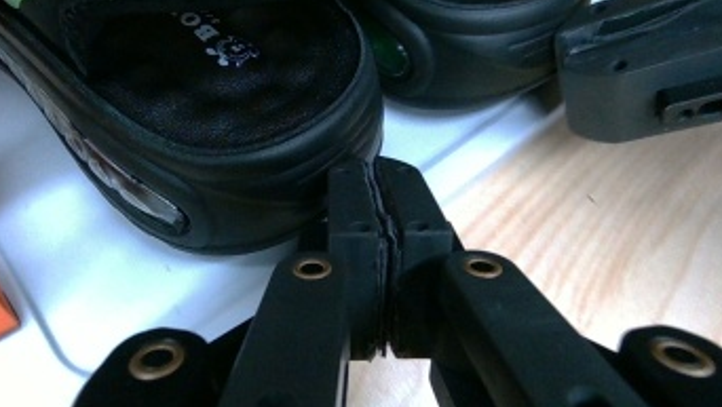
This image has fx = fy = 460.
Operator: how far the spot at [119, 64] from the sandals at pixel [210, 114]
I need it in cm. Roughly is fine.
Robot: 2 centimetres
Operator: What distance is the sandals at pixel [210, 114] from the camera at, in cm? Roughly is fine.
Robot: 9 centimetres
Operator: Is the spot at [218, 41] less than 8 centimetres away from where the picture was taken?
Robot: no
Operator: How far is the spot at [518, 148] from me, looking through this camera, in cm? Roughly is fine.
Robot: 15 centimetres
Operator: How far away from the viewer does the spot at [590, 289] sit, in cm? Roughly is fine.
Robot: 13 centimetres
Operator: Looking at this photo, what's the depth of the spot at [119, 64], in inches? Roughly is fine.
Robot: 4 inches
